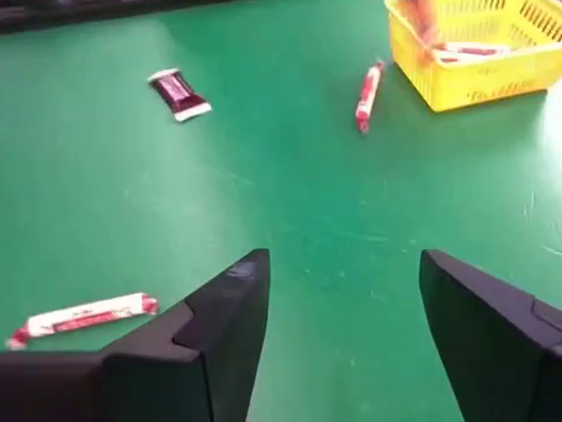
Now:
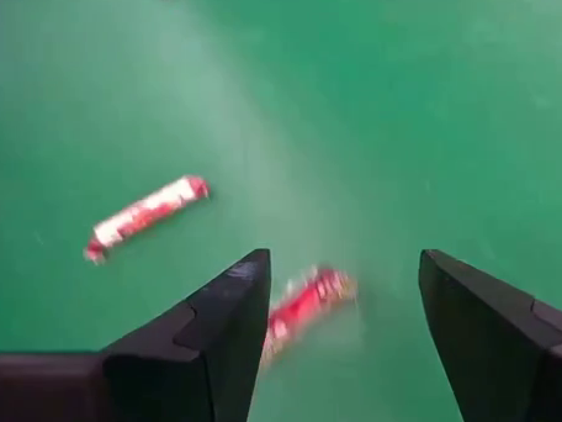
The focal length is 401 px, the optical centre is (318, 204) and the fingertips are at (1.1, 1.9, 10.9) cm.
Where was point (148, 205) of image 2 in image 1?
[92, 309]
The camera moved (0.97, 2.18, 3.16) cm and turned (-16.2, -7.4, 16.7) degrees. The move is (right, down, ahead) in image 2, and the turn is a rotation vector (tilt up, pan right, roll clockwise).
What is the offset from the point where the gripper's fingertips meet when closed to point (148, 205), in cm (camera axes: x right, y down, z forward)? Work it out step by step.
In image 1: (92, 309)
Lens distortion: small
Corrected for the turn = (92, 309) rotated by (16.2, 7.4, -16.7) degrees = (184, 239)
Parallax in x = 184 - 148 = 36 px
Pixels from centre = 184 - 318 = -134 px
Depth = (focal length × move right - pixels from centre × move ahead) / parallax = (401 × 0.97 - (-134) × 3.16) / 36 = (388.97 - (-423.44)) / 36 = 812.41 / 36 = 22.6 cm
Right of the camera = (x - centre x) × depth / focal length = (148 - 318) × 22.6 / 401 = -9.6 cm
Down from the camera = (y - centre y) × depth / focal length = (205 - 204) × 22.6 / 401 = 0.1 cm
From the fingertips = (right, down, depth) - fingertips = (-9.6, 0.1, 22.6) - (1.1, 1.9, 10.9) = (-10.7, -1.8, 11.7) cm
Would the fingertips close on that exact spot? no
